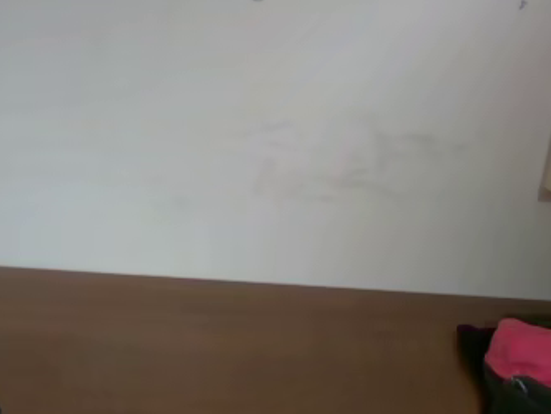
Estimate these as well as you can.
| range to the spot at pixel (265, 136) | 605 millimetres |
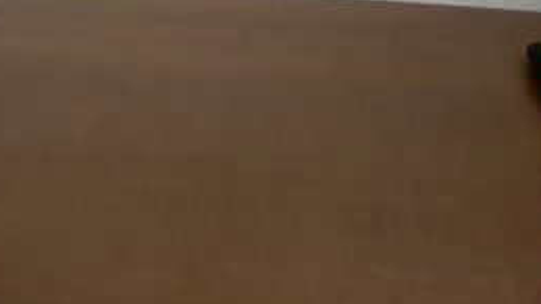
| range to the spot at pixel (169, 11) | 565 millimetres |
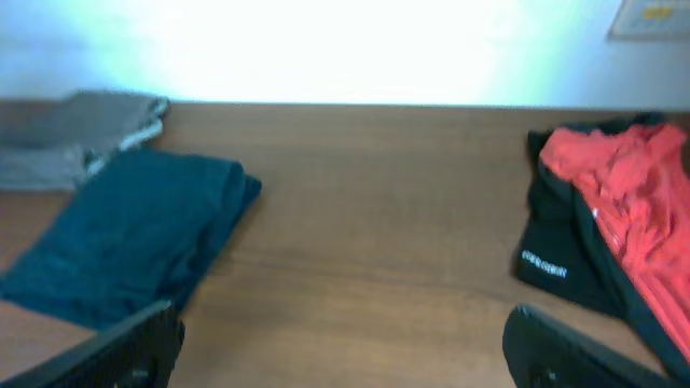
| range to the spot at pixel (529, 183) | 531 millimetres |
